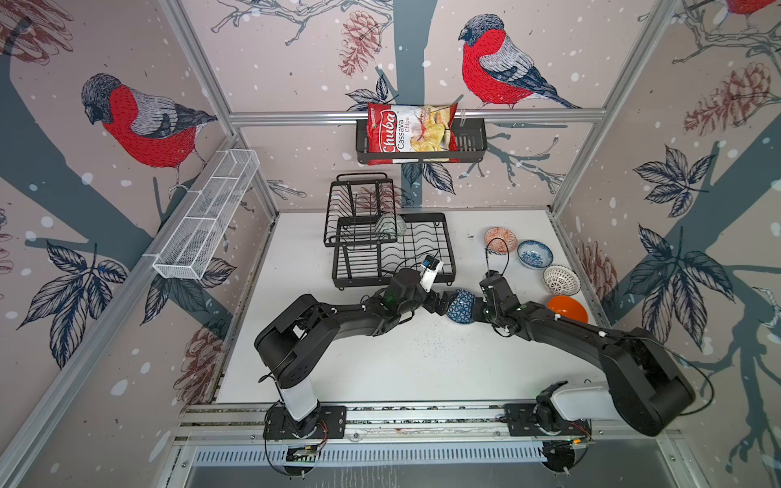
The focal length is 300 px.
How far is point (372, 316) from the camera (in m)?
0.625
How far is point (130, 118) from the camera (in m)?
0.642
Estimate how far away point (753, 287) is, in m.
0.568
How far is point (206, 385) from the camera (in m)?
0.845
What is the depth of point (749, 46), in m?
0.568
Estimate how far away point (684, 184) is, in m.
0.699
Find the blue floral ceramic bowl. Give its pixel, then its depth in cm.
(534, 253), 107.7 cm
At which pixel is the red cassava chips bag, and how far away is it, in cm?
(391, 129), 90.9 cm
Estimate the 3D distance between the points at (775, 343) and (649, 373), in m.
0.304
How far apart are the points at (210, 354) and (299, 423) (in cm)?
42.2
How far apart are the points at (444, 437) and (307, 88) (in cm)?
105.1
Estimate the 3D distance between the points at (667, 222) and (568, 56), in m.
0.533
